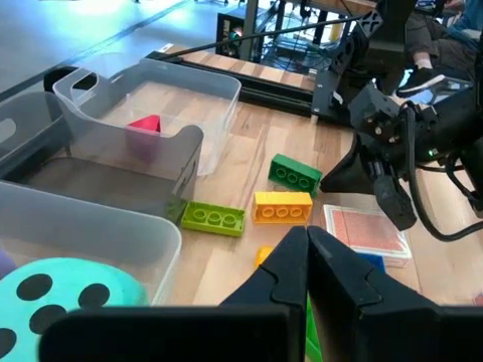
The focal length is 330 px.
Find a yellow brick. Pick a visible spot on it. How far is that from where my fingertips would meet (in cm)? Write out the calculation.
Where the fingertips would meet: pixel (310, 240), depth: about 11.0 cm
Yellow brick: pixel (281, 207), depth: about 36.1 cm
Ahead = object depth - fingertip depth = 36.1 - 11.0 = 25.1 cm
Right of the fingertips: about -0.9 cm
Down from the fingertips: about 0.7 cm
Total distance = sqrt(ahead^2 + right^2 + down^2) = sqrt(25.1^2 + (-0.9)^2 + 0.7^2) = 25.1 cm
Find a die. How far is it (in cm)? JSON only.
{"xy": [54, 286], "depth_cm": 18.9}
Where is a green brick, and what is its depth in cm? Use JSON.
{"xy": [207, 217], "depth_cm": 35.5}
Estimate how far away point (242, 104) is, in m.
0.578
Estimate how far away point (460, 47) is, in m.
1.941
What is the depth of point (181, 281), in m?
0.300
